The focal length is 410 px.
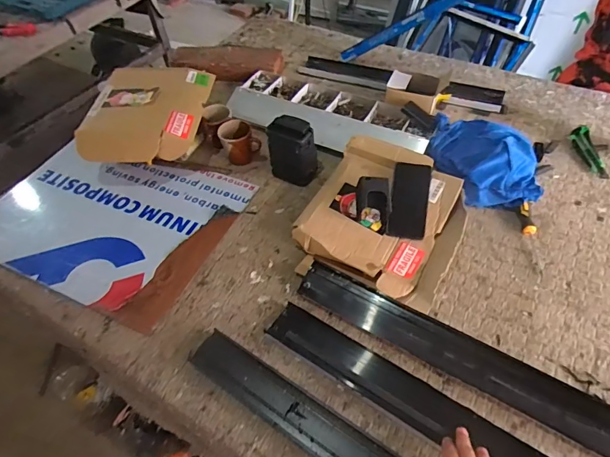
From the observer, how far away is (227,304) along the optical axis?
2.521 ft

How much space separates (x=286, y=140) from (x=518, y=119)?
62.9 cm

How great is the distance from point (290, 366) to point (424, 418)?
0.223 metres

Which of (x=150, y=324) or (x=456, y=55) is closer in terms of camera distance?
(x=150, y=324)

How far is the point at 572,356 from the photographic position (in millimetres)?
665

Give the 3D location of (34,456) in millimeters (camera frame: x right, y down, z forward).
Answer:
(-868, 731, 1328)

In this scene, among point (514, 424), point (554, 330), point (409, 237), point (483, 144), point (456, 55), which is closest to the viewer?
point (514, 424)

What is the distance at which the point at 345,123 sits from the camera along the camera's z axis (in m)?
1.048

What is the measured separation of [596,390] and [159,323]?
731 millimetres

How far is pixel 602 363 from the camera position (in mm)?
658

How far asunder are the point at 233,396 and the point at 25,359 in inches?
47.86

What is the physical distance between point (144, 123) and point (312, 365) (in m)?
0.715

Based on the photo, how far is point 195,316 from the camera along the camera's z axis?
756mm

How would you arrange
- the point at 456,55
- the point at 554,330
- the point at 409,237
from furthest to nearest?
the point at 456,55, the point at 409,237, the point at 554,330

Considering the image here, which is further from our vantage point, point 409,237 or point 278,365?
point 409,237

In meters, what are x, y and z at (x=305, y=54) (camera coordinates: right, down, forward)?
(0.002, -0.581, 1.363)

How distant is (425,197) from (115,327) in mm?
638

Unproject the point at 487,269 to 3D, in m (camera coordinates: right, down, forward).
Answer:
(0.348, 0.078, 0.778)

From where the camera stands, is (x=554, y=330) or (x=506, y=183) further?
(x=506, y=183)

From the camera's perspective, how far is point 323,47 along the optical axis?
1.354 metres

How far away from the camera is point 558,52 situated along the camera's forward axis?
2236 millimetres

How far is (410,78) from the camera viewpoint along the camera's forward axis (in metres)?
1.083

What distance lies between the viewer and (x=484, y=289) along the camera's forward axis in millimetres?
754
